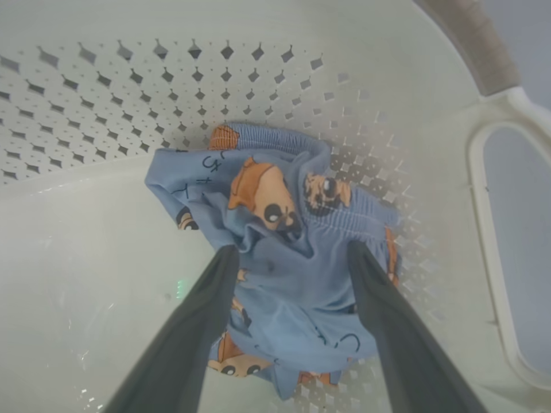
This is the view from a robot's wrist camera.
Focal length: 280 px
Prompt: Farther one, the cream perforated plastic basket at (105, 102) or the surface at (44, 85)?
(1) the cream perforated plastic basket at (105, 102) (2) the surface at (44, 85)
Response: (1)

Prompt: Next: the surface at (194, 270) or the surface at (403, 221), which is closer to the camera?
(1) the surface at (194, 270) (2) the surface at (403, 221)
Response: (2)

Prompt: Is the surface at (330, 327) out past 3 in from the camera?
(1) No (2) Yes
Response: (2)

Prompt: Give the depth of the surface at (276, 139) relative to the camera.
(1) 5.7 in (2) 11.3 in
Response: (1)

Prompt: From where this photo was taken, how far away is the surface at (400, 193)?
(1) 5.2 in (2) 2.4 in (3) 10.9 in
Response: (1)

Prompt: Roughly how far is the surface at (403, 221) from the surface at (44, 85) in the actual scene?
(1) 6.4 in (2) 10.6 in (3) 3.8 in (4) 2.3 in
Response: (1)

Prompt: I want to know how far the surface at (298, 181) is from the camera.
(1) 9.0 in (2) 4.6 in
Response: (2)

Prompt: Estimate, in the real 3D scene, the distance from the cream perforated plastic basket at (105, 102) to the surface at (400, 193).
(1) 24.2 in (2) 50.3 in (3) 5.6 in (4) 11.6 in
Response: (3)

